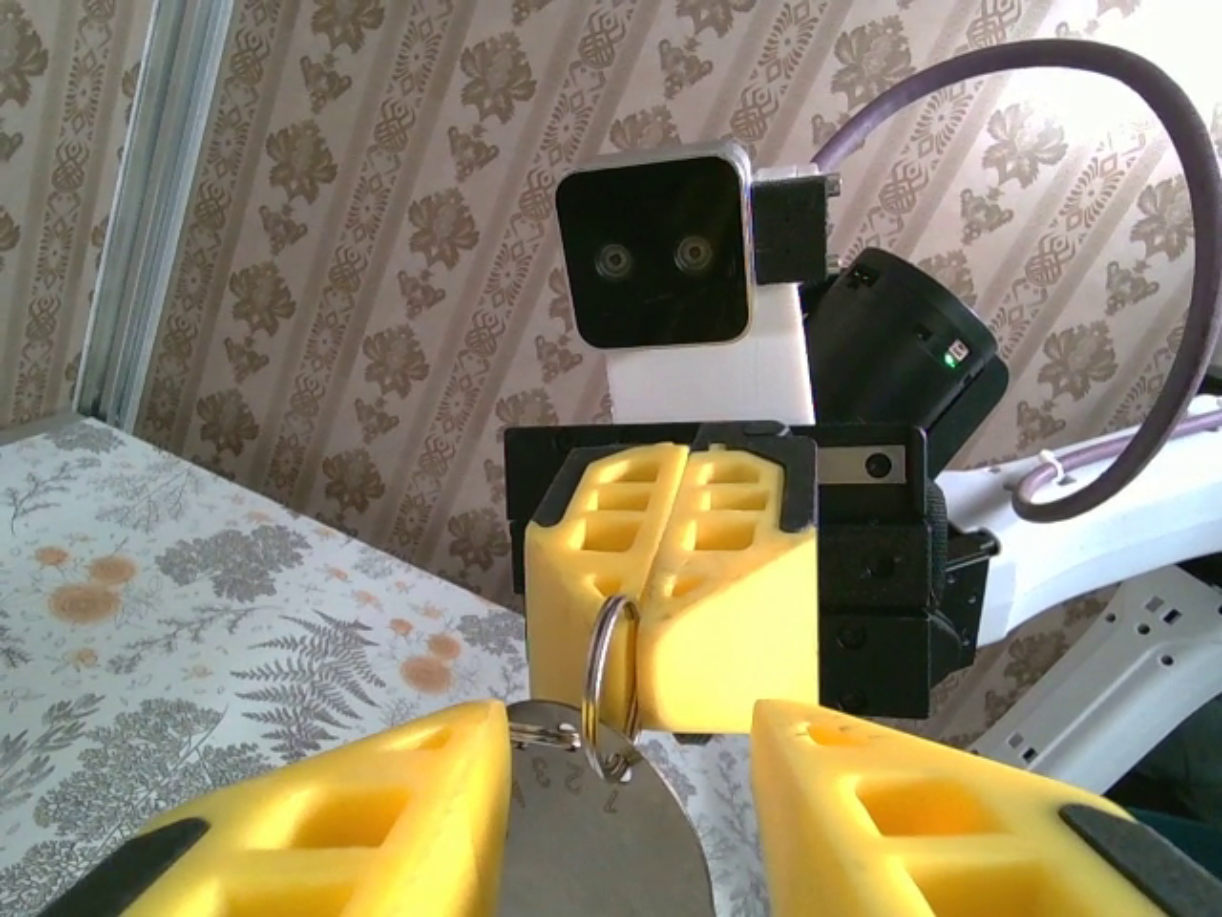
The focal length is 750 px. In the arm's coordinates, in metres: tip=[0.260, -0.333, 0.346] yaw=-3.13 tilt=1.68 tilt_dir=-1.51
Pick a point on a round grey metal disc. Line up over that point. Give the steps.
Round grey metal disc: pixel (600, 849)
Where the gripper would land: (581, 833)
Error right in the picture ≈ 0.004 m
Error up in the picture ≈ 0.002 m
Picture right, in the arm's axes = (cos(yaw), sin(yaw)) = (cos(-3.13), sin(-3.13)) = (-1.000, -0.012)
Picture up, in the arm's axes = (-sin(yaw), cos(yaw)) = (0.012, -1.000)
Move = error right × picture right + error up × picture up = 0.004 × (-1.000, -0.012) + 0.002 × (0.012, -1.000) = (-0.004, -0.002) m
Target = tip + move = (0.260, -0.333) + (-0.004, -0.002) = (0.256, -0.335) m
Distance to move = √((-0.004)² + (-0.002)²) = 0.004 m
Lined up to begin with (within 0.02 m)? 0.004 < 0.02, so yes
